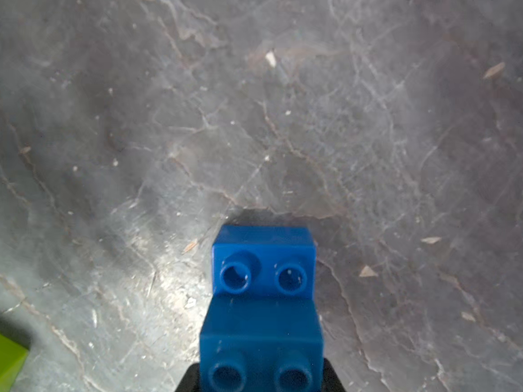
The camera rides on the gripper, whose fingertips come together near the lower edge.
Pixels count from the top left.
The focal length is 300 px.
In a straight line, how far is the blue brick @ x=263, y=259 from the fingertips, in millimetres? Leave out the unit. 39
